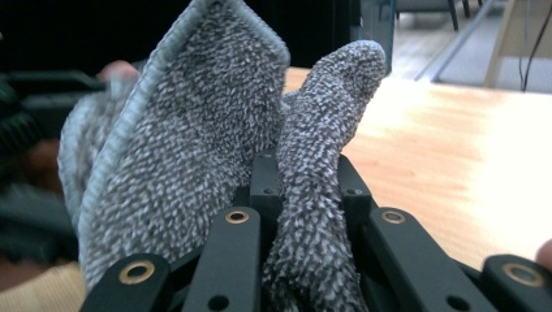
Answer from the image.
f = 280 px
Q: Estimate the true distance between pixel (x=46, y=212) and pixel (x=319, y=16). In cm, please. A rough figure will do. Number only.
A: 142
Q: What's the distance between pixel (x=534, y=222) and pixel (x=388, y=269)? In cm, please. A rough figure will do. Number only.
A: 27
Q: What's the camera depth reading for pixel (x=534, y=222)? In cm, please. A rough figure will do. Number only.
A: 24
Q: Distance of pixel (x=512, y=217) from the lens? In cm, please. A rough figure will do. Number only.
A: 25
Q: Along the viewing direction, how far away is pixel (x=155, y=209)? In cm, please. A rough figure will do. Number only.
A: 8
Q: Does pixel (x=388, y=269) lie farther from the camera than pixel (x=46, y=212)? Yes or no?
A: no
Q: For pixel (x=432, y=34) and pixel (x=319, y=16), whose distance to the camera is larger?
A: pixel (x=432, y=34)
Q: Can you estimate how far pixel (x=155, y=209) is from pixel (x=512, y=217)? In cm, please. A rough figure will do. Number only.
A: 30
